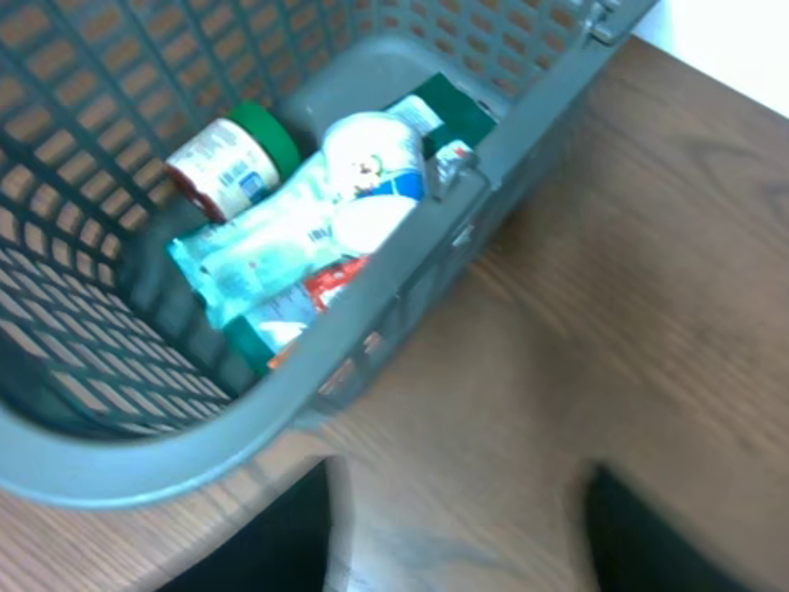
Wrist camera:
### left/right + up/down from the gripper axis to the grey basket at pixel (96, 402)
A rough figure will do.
14 cm left, 5 cm down

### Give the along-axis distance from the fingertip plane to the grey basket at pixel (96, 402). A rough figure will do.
9 cm

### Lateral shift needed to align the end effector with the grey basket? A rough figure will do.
14 cm left

